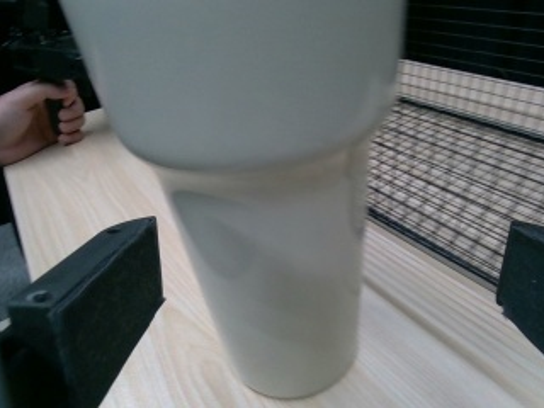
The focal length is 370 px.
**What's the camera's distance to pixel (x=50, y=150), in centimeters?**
about 47.9 centimeters

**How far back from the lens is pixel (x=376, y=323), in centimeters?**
about 21.6 centimeters

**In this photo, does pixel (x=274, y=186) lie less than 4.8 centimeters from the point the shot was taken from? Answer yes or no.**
no

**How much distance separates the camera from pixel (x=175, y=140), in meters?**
about 0.101 meters

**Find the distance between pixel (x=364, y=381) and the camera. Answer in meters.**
about 0.190 meters

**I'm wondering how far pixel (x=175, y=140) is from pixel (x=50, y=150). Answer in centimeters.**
about 45.9 centimeters

